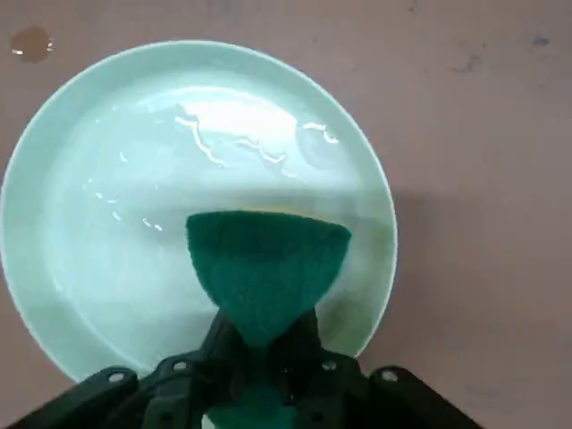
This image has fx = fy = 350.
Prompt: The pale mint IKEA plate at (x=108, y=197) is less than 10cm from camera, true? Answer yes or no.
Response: No.

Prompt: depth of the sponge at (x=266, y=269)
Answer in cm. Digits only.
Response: 12.4

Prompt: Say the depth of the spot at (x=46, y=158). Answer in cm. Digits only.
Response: 16.1

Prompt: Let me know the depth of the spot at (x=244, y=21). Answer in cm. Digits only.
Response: 16.1

